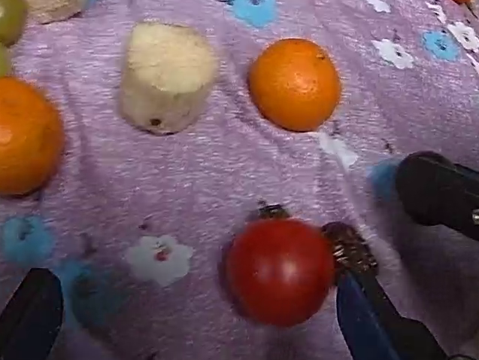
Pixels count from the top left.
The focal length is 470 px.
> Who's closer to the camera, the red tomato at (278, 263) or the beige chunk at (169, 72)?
red tomato
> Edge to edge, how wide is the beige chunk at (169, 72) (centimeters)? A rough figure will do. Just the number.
3
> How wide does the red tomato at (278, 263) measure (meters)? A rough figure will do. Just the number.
0.03
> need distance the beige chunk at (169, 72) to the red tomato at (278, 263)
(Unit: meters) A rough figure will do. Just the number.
0.07
